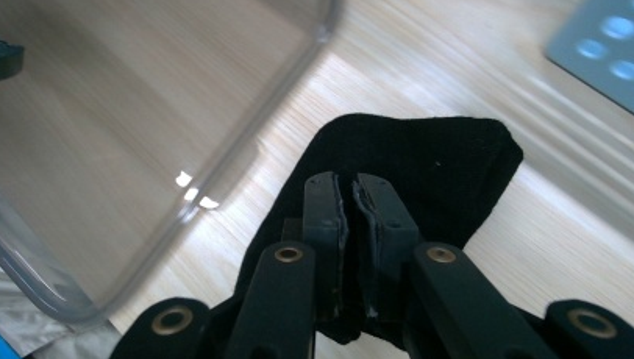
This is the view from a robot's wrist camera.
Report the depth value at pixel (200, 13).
192 millimeters.

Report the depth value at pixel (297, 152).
174 millimeters.

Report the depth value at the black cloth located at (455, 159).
138 millimeters.

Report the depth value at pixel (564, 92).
157 millimeters.

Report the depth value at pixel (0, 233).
195 millimeters.

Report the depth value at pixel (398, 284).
76 millimeters.

